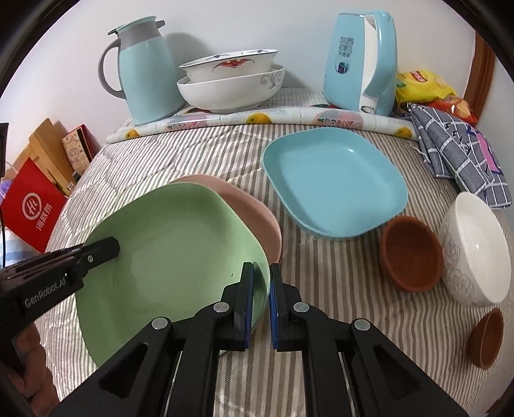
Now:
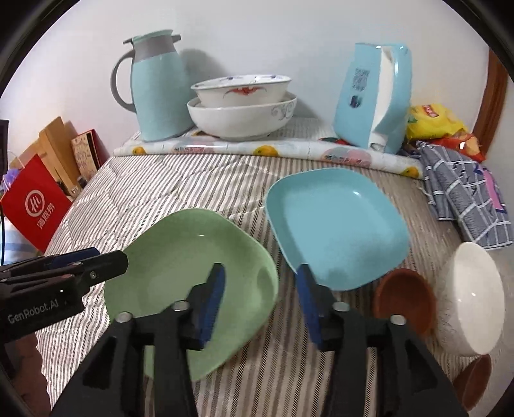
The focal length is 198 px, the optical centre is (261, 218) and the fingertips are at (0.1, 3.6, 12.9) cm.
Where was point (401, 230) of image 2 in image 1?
[398, 183]
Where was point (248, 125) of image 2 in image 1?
[238, 96]
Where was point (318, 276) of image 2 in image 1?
[321, 226]
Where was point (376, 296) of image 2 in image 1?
[382, 242]
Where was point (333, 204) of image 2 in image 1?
[330, 161]
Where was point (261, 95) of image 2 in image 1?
[249, 66]
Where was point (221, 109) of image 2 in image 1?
[211, 82]
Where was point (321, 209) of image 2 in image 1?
[318, 166]
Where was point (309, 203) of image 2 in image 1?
[306, 161]
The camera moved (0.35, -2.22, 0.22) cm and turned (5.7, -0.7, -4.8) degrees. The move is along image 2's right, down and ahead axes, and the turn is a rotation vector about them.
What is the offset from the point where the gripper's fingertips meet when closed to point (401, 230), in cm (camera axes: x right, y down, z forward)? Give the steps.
Same point in image 1: (398, 183)
Lens distortion: too large to triangulate
Depth by eye ~ 17.3 cm
Right of the camera ~ 14.9 cm
Down from the camera ~ 1.2 cm
From the fingertips = (right, down, depth) - fingertips = (14.9, 1.2, 17.3) - (0.1, 3.6, 12.9) = (14.8, -2.4, 4.4) cm
If I closed now, would that point be between the fingertips? no
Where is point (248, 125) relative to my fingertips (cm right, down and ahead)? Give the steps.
Same point in image 1: (238, 96)
Lens distortion: too large to triangulate
Depth by eye ~ 27.0 cm
Right of the camera ~ -1.9 cm
Down from the camera ~ -13.8 cm
From the fingertips = (right, down, depth) - fingertips = (-1.9, -13.8, 27.0) - (0.1, 3.6, 12.9) = (-2.0, -17.4, 14.1) cm
If I closed now, would that point be between the fingertips? no
